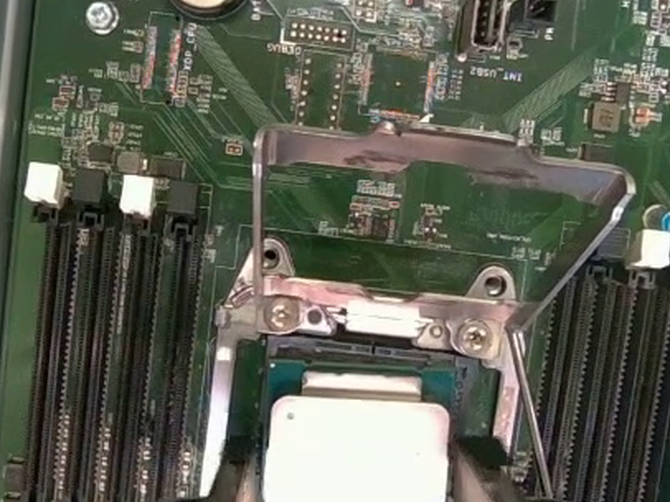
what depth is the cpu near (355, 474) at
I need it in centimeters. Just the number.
15.7
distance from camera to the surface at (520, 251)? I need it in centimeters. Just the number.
16.5
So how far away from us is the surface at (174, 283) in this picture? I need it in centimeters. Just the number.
16.0
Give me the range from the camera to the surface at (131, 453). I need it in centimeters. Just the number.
16.5
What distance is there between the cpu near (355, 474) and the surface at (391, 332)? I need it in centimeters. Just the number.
3.4
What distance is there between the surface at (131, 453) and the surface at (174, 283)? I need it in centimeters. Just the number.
4.4
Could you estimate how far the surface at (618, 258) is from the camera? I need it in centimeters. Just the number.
15.3
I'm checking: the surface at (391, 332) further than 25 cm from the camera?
Nope.
